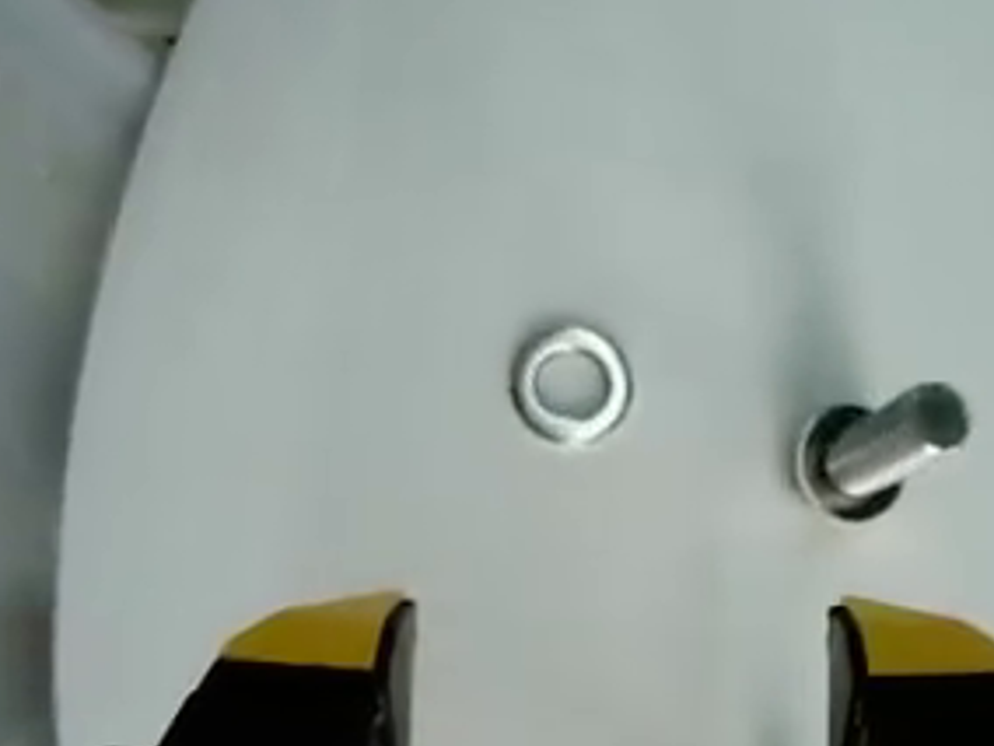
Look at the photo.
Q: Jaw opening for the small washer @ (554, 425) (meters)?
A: That'd be about 0.034 meters.
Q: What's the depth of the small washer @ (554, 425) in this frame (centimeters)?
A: Maybe 21.6 centimeters.
